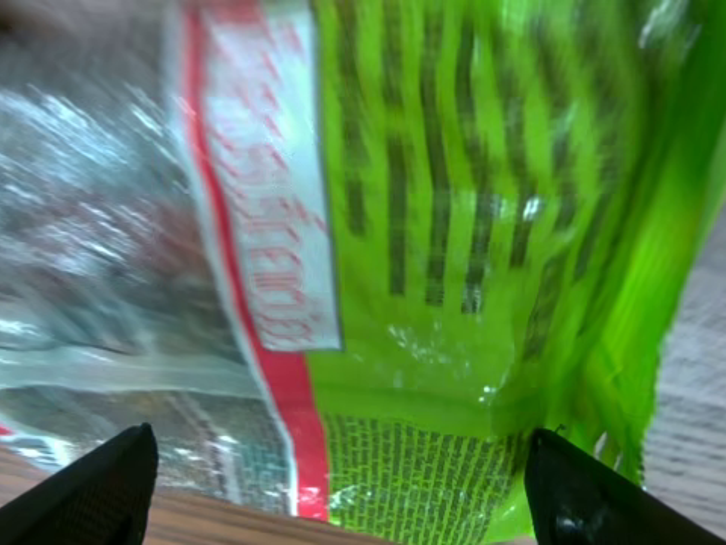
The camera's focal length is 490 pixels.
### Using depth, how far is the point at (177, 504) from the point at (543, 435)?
13.7 centimeters

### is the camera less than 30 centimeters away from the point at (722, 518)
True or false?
true

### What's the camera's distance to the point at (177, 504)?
17.0 centimeters

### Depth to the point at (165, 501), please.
17.0 centimeters

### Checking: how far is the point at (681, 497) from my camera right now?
13.8 centimeters

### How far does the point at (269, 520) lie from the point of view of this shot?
16.7 centimeters

